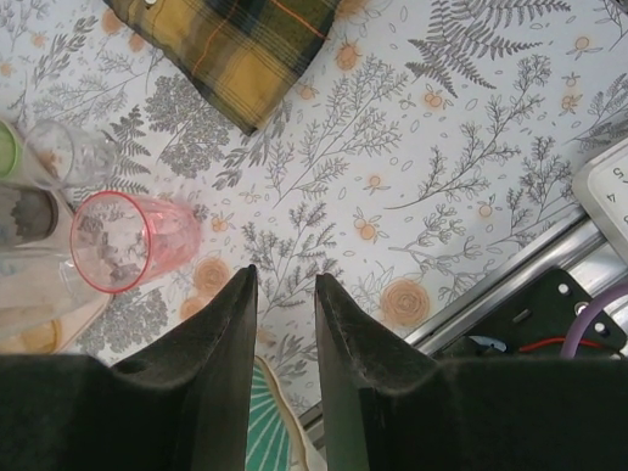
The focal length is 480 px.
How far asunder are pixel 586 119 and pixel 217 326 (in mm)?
346

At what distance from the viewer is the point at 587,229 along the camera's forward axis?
35.3 cm

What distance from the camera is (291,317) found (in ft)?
1.410

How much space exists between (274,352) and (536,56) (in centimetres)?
32.2

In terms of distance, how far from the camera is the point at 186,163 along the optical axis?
0.455m

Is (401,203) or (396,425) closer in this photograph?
(396,425)

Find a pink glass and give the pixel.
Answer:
(124, 240)

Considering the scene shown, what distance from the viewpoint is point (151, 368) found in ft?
0.243

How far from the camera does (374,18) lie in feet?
1.280

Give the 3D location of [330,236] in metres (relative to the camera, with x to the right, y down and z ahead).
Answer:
(0.014, 0.001, 0.414)

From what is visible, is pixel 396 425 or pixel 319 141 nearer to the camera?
pixel 396 425

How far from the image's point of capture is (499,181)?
1.211 feet

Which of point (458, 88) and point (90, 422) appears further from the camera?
point (458, 88)

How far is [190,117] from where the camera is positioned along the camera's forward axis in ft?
1.478

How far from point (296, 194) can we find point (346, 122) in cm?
7.5

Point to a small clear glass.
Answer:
(63,151)

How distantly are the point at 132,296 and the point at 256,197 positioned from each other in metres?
0.174

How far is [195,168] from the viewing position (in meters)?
0.452

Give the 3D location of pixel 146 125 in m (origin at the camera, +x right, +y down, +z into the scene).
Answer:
(-0.168, -0.110, 0.467)
